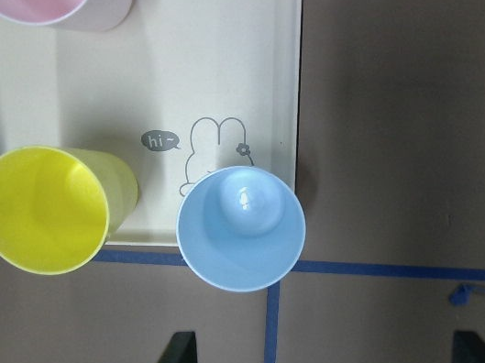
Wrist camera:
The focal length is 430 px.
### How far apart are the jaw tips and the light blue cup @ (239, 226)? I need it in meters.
I'd put it at 0.176m.

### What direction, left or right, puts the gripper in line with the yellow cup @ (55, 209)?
Left, as far as I can tell.

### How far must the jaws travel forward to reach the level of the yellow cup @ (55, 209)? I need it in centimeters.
About 13.8cm, forward only.

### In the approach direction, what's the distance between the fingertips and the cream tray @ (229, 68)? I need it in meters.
0.167m along the approach axis.

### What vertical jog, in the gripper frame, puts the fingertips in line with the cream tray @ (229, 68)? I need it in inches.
Move 5.0in up.

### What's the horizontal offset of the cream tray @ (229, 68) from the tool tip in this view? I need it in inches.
2.4in to the left, approximately.

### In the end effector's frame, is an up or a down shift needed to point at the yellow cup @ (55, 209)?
Move up.

